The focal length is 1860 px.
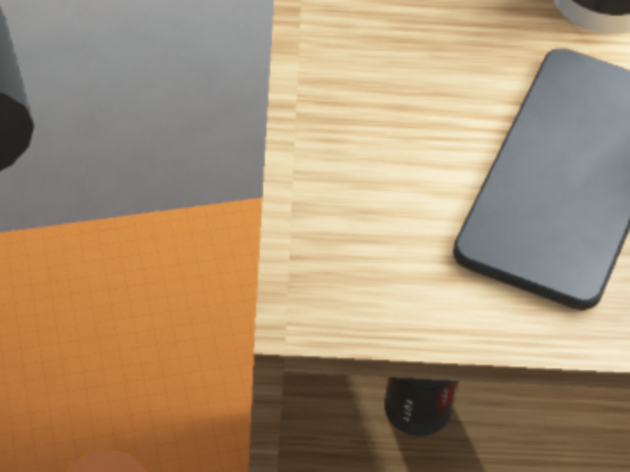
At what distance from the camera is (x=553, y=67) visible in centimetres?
100.0

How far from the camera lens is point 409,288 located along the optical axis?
916 mm

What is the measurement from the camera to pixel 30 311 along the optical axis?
5.054ft

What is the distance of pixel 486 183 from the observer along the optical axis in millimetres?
948

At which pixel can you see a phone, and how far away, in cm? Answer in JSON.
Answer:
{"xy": [569, 179], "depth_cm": 95.3}

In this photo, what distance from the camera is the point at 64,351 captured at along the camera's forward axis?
1.52 m

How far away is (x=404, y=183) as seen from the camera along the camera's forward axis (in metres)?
0.96

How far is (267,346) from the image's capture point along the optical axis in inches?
35.04
